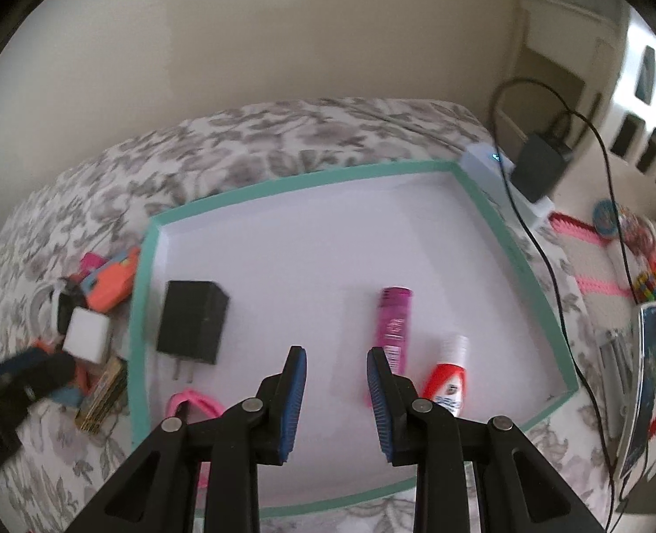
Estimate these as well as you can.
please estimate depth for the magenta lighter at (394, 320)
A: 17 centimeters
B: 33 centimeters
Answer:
A
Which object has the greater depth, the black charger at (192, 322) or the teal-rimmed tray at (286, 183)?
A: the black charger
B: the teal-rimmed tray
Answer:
B
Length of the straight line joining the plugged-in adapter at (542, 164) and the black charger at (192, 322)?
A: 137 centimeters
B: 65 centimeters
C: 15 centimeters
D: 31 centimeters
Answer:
D
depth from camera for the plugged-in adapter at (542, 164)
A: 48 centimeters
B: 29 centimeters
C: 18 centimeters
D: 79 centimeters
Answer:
C
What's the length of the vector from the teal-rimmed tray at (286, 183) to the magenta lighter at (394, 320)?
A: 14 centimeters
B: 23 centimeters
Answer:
A
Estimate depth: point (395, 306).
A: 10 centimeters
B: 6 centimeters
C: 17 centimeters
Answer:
C
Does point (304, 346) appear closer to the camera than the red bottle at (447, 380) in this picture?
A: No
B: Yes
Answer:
A
